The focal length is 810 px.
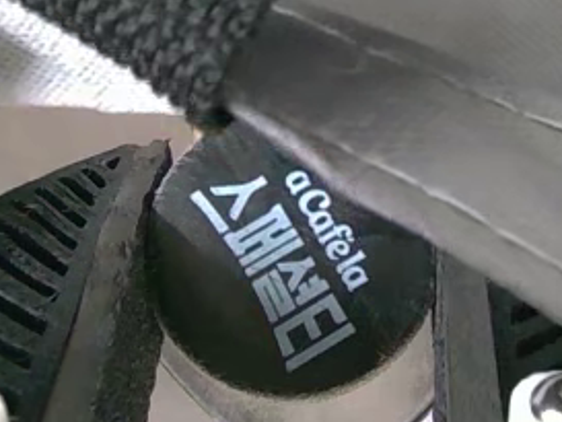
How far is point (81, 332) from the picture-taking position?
0.084 metres

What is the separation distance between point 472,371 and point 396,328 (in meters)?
0.028

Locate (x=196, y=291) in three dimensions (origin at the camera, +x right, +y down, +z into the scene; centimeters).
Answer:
(-1.0, 1.0, 10.6)

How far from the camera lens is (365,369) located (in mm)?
104

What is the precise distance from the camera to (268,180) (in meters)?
0.103

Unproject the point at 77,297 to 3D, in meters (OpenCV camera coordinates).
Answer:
(-0.021, 0.009, 0.088)

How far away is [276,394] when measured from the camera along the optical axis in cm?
10.6

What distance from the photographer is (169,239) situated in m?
0.106

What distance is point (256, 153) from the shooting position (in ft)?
0.341

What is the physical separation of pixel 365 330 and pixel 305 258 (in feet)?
0.038

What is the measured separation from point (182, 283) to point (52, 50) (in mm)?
42

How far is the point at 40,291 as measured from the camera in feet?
0.298

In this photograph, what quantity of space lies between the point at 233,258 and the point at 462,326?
34 millimetres

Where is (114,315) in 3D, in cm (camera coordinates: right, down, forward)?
(-1.7, 1.0, 8.6)

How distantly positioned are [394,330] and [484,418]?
1.30 inches

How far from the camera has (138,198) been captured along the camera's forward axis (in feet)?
0.352

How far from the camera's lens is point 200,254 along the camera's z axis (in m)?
0.105
